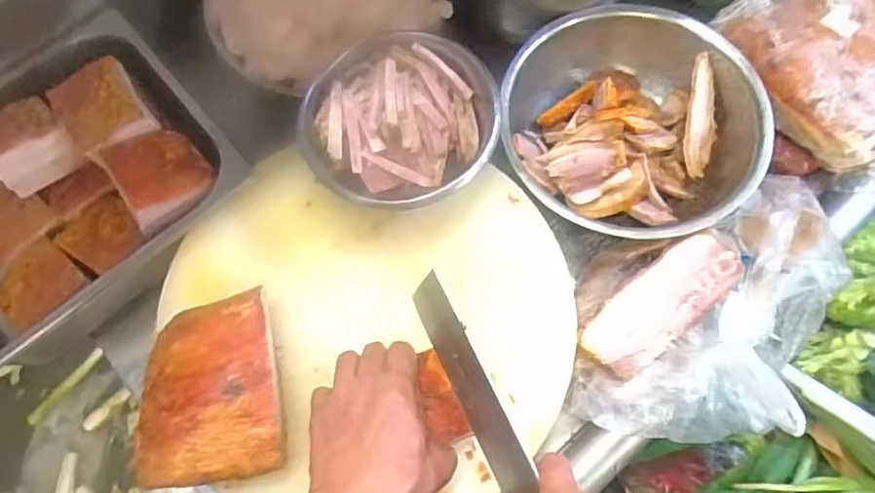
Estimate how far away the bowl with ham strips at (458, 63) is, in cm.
52.6
